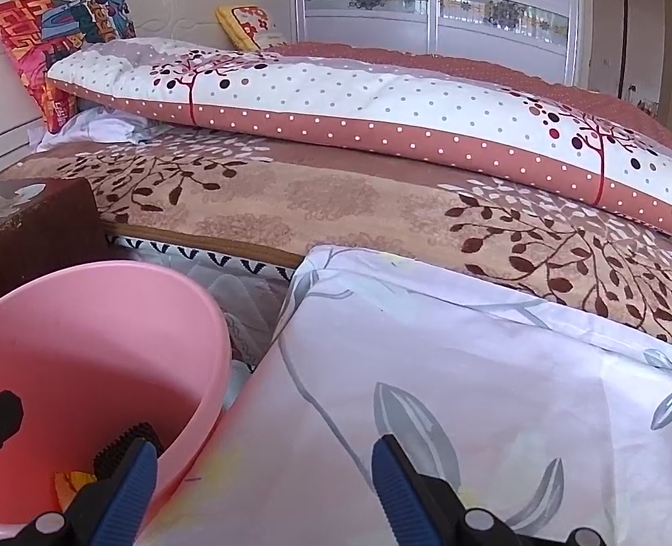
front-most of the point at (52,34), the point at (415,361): point at (415,361)
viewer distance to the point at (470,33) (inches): 77.9
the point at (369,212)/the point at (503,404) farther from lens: point at (369,212)
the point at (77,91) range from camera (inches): 23.6
